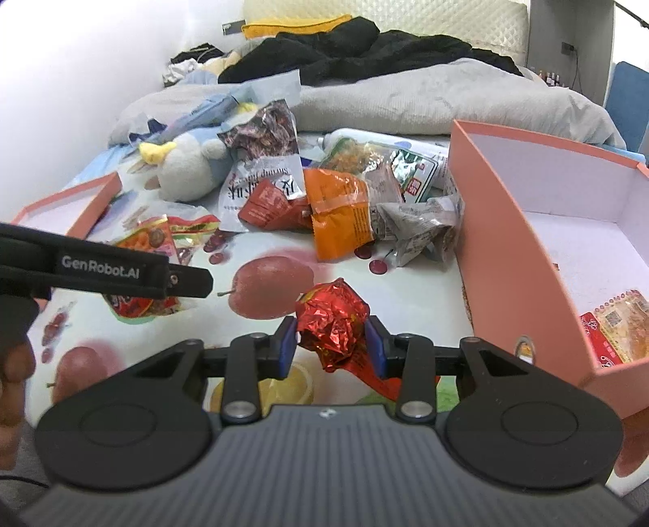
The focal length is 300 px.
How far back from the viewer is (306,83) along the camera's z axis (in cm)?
60.8

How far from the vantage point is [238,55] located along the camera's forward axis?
3.759 feet

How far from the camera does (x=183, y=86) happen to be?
34.36 inches

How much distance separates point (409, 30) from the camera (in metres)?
1.390

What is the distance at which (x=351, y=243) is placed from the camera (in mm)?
297

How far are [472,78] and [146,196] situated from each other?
0.774m

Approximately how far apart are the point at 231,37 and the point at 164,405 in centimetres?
224.1

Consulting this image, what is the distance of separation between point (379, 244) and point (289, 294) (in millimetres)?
112

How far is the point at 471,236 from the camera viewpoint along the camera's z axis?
0.247 meters

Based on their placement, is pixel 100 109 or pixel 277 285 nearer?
pixel 277 285

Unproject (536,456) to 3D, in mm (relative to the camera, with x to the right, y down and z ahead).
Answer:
(38, 38, 35)

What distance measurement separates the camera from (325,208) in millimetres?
298

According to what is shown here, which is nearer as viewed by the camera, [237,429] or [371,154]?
[237,429]

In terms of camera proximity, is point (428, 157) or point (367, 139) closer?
point (428, 157)

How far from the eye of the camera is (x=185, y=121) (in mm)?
388

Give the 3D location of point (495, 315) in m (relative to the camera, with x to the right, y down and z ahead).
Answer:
(0.114, 0.045, 0.182)

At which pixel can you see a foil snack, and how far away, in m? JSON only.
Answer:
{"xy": [333, 320], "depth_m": 0.138}

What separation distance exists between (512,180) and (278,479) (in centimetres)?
39.3
